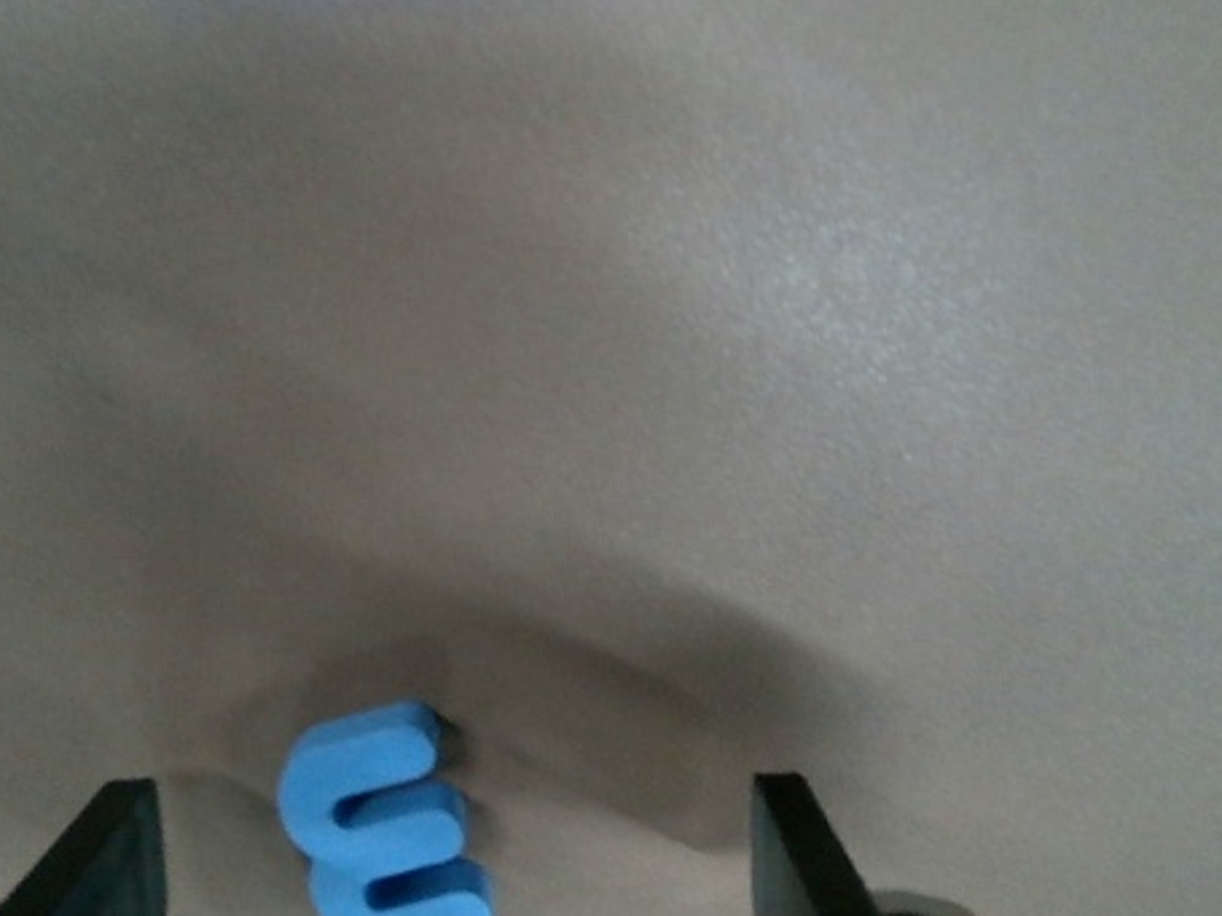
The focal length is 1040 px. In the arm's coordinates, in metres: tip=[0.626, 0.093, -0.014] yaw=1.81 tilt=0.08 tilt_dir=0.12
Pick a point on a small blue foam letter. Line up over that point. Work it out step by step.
Small blue foam letter: at (385, 839)
Going straight down, the gripper lands at: (458, 796)
Gap right in the image: about -0.009 m
Gap up in the image: about 0.005 m (measured parallel to the ground, though from here the point appears below the landing spot)
Image right, in the arm's axes = (cos(yaw), sin(yaw)) = (cos(1.81), sin(1.81)) = (-0.237, 0.972)
Image up, in the arm's axes = (-sin(yaw), cos(yaw)) = (-0.972, -0.237)
Move = gap right * image right + gap up * image up = -0.009 * (-0.237, 0.972) + 0.005 * (-0.972, -0.237) = (-0.003, -0.010) m
Target = tip + move = (0.626, 0.093) + (-0.003, -0.010) = (0.623, 0.083) m
Length of the move = sqrt((-0.003)^2 + (-0.010)^2) = 0.010 m
Lined up to begin with (within 0.02 m)? 0.010 < 0.02, so yes
